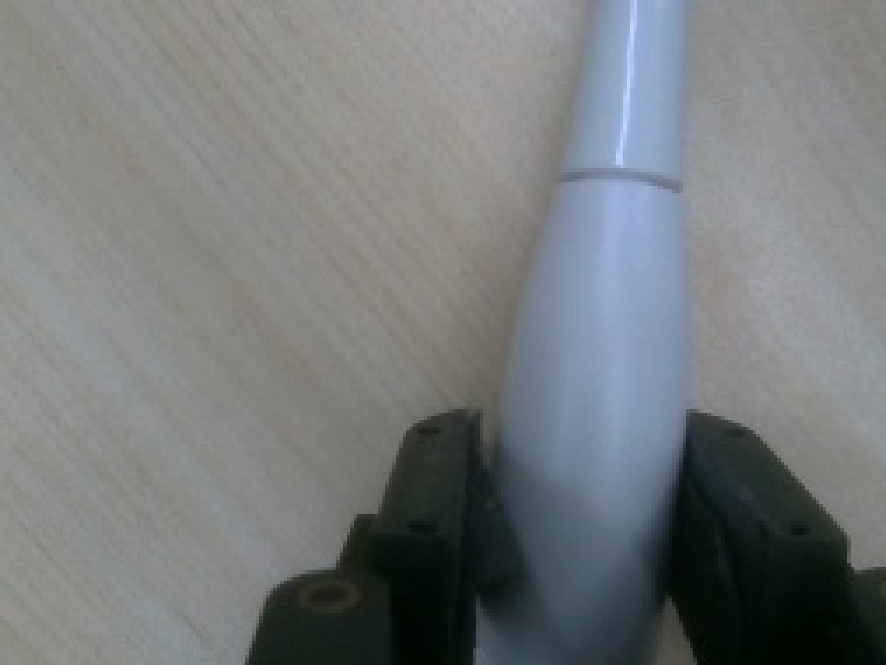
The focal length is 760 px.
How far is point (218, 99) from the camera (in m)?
0.11
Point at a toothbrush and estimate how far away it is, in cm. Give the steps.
Pixel: (593, 404)
Edge pixels: (504, 411), (684, 433)
Size in the image = sqrt((684 - 504)**2 + (433 - 411)**2) = 181 px
True size ~ 2.0 cm
Depth = focal length * true size / size in the image = 760 * 2.0 / 181 = 8.4 cm
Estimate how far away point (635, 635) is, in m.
0.09
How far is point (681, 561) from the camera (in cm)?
8.9
